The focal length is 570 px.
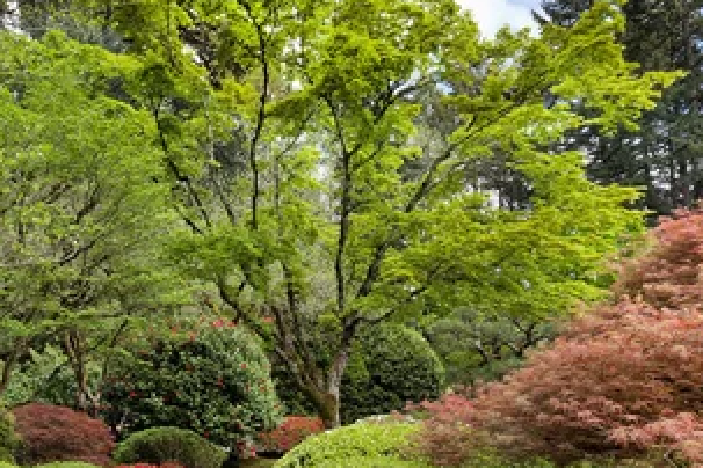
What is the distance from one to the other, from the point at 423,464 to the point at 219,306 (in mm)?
6713

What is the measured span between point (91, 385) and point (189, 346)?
1866 mm

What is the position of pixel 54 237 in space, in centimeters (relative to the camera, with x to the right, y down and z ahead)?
(-293, 1, 516)

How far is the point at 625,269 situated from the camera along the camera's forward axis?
4.81m

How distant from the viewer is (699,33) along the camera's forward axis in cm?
2188

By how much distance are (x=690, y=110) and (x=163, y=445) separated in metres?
20.4

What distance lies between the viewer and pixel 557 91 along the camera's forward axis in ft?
27.3

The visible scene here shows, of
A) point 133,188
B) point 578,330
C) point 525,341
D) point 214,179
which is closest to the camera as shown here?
point 578,330

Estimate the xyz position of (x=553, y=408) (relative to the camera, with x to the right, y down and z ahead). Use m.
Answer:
(1.12, 1.03, 3.48)

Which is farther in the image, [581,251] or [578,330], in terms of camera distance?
[581,251]

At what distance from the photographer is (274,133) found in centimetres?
897

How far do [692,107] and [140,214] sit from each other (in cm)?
2053

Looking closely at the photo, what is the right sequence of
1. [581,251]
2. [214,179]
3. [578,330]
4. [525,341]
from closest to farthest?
[578,330] < [581,251] < [214,179] < [525,341]

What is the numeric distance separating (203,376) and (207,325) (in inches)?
35.2

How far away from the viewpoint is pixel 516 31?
8.59 m

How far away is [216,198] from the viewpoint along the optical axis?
32.2ft

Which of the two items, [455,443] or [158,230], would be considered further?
[158,230]

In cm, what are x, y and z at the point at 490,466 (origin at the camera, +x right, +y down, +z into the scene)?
(95, 167, 412)

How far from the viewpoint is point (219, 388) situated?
8879mm

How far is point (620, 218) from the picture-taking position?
8.41 m

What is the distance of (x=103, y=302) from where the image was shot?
7.07 meters

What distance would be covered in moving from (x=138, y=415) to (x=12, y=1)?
6.16m
